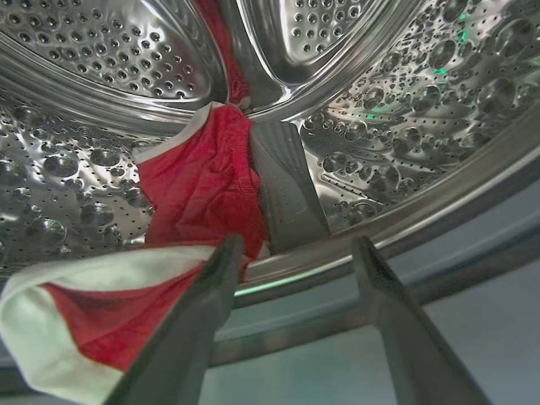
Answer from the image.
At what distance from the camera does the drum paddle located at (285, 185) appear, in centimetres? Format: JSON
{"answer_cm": 27.7}

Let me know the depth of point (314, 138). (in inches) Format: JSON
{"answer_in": 12.6}

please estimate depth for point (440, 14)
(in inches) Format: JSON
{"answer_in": 9.6}

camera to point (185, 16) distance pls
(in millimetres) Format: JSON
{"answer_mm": 281}

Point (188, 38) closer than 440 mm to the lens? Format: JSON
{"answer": true}

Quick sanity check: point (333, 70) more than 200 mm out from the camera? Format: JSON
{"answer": true}

